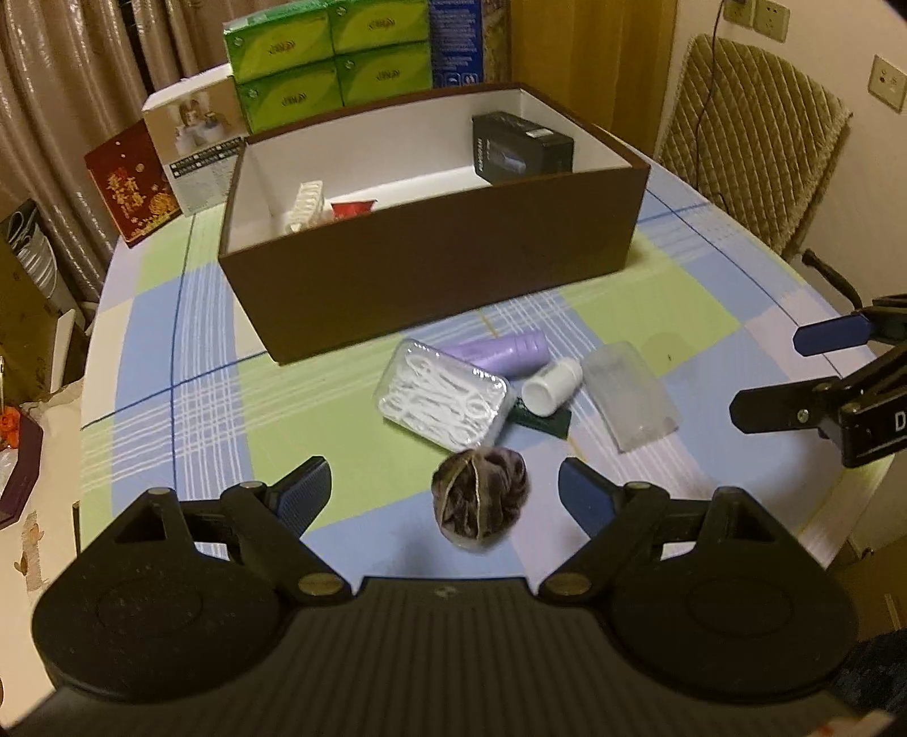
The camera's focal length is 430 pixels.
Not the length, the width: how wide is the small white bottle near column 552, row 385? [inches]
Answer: about 1.1 inches
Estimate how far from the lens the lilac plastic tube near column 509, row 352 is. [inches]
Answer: about 11.8 inches
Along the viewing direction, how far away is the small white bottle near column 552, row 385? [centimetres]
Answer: about 27.0 centimetres
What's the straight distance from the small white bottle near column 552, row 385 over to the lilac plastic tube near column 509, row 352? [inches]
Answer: about 1.8 inches
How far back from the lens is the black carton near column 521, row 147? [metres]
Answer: about 0.396 metres
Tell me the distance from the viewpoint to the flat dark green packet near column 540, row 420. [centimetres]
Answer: about 28.1 centimetres
